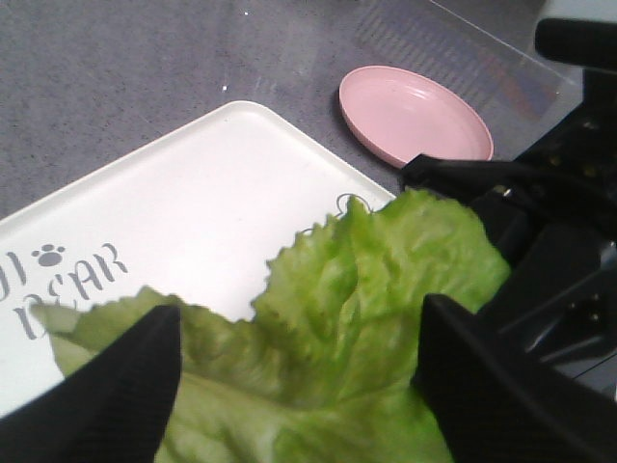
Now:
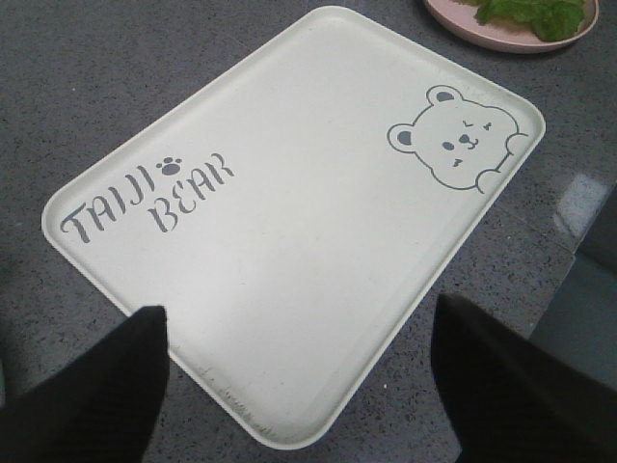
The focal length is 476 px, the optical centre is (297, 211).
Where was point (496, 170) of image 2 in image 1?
hidden
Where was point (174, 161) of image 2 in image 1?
[55, 249]
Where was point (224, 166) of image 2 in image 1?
[116, 260]
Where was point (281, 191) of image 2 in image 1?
[181, 294]
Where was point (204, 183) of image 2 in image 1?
[90, 279]
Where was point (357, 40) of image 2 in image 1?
[271, 138]
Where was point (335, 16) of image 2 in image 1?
[252, 112]
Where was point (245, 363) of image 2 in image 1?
out of view
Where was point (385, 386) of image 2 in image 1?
out of view
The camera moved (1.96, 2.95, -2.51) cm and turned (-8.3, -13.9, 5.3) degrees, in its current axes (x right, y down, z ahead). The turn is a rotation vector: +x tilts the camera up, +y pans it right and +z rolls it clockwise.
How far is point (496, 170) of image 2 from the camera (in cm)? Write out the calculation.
Match in image 1: hidden, so can't triangulate
Estimated depth ≈ 41.4 cm
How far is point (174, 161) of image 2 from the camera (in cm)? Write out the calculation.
Match in image 1: (55, 249)
Lens distortion: small
Without the rotation = (55, 249) rotated by (8.3, 13.9, -5.3) degrees = (188, 195)
Parallax in y = 195 - 161 = 34 px
Pixels from centre = 195 - 211 = -16 px
Depth = (focal length · move down - pixels from centre · move ahead) / parallax = (476 · 2.95 - (-16) · (-2.51)) / 34 = (1404.2 - 40.16) / 34 = 1364.04 / 34 = 40.1 cm
